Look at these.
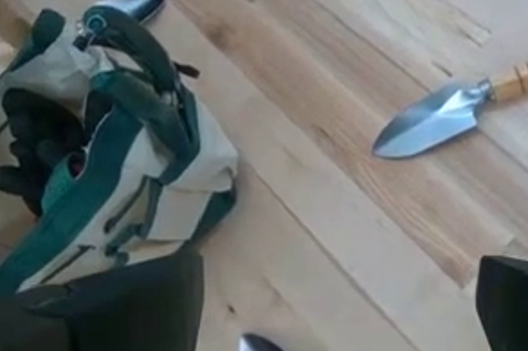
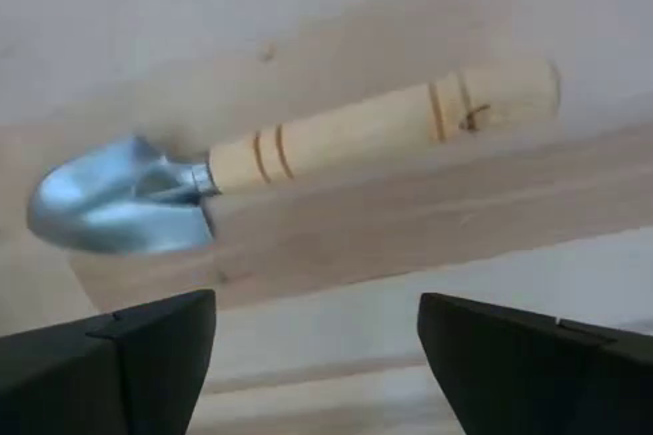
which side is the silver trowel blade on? Left.
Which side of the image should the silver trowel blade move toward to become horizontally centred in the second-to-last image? Left.
